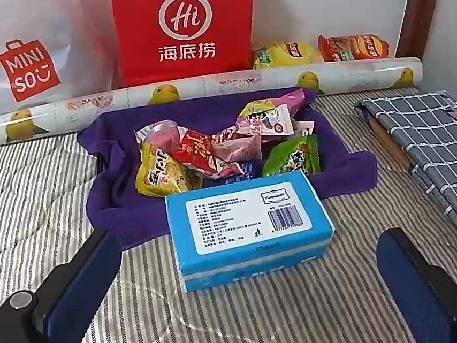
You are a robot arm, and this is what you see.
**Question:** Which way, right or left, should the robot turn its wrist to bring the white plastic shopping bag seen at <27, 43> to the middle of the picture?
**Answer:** left

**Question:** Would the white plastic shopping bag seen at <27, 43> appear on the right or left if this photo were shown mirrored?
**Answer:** right

